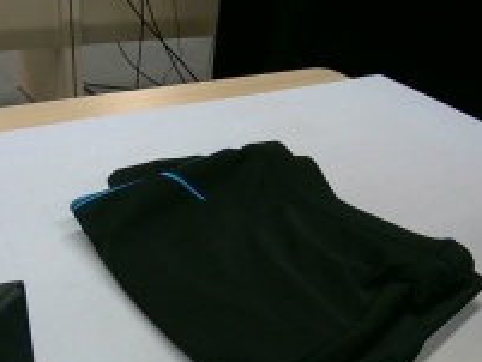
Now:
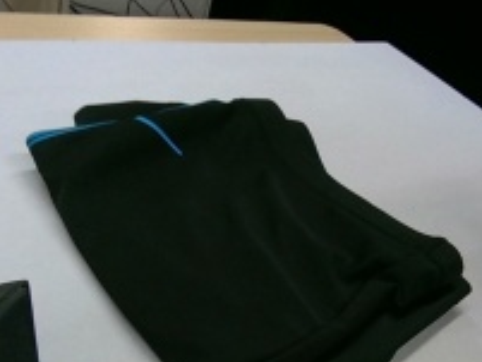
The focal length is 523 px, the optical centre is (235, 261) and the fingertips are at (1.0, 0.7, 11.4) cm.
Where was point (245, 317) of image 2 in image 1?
[279, 329]
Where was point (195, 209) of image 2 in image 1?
[222, 244]
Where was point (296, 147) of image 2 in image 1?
[305, 178]
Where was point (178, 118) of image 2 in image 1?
[197, 169]
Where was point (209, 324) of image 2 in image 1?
[248, 339]
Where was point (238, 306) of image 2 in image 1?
[271, 320]
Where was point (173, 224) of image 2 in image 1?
[205, 259]
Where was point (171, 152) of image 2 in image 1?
[195, 198]
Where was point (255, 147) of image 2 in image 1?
[268, 184]
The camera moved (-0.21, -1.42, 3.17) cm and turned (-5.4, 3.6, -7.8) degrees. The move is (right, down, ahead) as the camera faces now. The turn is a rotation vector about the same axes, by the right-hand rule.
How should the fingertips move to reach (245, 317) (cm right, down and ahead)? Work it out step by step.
Match in image 1: (279, 329)
Lens distortion: small
Corrected for the turn = (279, 329) rotated by (5.4, -3.6, 7.8) degrees = (240, 282)
Shift in y = 282 - 317 = -35 px
Pixels from centre = 282 - 261 = 21 px
Depth = (focal length * move down - pixels from centre * move ahead) / shift = (523 * (-1.42) - 21 * 3.17) / (-35) = (-742.66 - 66.57) / (-35) = -809.23 / (-35) = 23.1 cm
Right of the camera = (x - centre x) * depth / focal length = (245 - 235) * 23.1 / 523 = 0.4 cm
Down from the camera = (y - centre y) * depth / focal length = (317 - 261) * 23.1 / 523 = 2.5 cm
From the fingertips = (right, down, depth) - fingertips = (0.4, 2.5, 23.1) - (1.0, 0.7, 11.4) = (-0.6, 1.8, 11.7) cm
Would closing now pinch that exact spot? no
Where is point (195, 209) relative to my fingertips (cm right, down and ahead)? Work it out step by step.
Match in image 1: (222, 244)
Lens distortion: small
Corrected for the turn = (222, 244) rotated by (5.4, -3.6, 7.8) degrees = (195, 190)
Shift in y = 190 - 209 = -19 px
Pixels from centre = 190 - 261 = -71 px
Depth = (focal length * move down - pixels from centre * move ahead) / shift = (523 * (-1.42) - (-71) * 3.17) / (-19) = (-742.66 - (-225.07)) / (-19) = -517.59 / (-19) = 27.2 cm
Right of the camera = (x - centre x) * depth / focal length = (195 - 235) * 27.2 / 523 = -2.1 cm
Down from the camera = (y - centre y) * depth / focal length = (209 - 261) * 27.2 / 523 = -2.7 cm
From the fingertips = (right, down, depth) - fingertips = (-2.1, -2.7, 27.2) - (1.0, 0.7, 11.4) = (-3.1, -3.4, 15.8) cm
Would closing now pinch that exact spot? no
